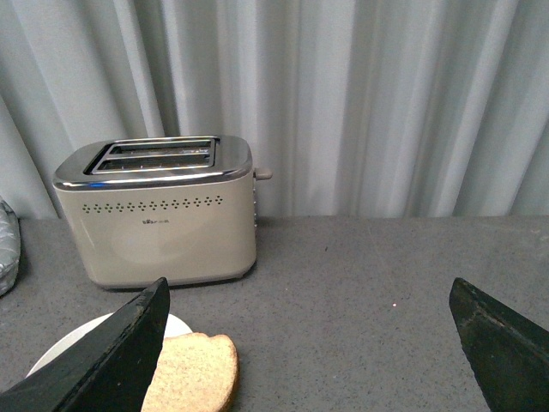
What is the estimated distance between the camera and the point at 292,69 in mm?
596

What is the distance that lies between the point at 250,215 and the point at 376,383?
0.257 meters

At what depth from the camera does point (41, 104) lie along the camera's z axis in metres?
0.596

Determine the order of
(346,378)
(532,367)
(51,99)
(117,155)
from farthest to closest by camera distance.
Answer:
(51,99) → (117,155) → (346,378) → (532,367)

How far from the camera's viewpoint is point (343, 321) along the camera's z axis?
1.477 ft

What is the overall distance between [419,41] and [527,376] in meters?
0.568

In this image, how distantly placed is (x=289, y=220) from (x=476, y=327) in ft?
1.918

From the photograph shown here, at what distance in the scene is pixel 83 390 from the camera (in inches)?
2.44

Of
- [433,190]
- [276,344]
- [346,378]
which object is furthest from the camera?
[433,190]

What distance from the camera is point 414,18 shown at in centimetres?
51.9

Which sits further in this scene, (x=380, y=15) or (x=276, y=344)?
(x=380, y=15)

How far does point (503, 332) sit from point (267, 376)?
0.350 meters

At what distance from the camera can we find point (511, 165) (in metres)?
0.644

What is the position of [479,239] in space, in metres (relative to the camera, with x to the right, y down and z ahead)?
(0.370, 0.052, 0.613)

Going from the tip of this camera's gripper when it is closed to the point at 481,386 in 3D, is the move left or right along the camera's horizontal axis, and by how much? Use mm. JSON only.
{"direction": "right", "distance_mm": 45}

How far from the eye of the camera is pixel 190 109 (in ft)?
1.922

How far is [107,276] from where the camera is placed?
1.554 feet

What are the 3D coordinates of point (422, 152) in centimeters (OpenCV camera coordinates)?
(27.7, -10.9, 64.1)

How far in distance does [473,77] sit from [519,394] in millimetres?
609

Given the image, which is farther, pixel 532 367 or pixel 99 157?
pixel 99 157

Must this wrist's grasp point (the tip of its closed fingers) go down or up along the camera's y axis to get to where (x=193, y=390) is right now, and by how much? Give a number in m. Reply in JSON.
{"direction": "down", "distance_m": 0.155}

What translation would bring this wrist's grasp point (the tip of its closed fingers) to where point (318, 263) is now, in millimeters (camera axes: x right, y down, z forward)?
(62, 64, 454)

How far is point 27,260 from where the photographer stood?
0.565 metres

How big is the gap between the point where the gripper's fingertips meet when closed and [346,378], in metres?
0.332

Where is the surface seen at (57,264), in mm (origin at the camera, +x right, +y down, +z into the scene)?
(-358, 90, 556)

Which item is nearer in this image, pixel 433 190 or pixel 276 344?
pixel 276 344

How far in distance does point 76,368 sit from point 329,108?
22.65 inches
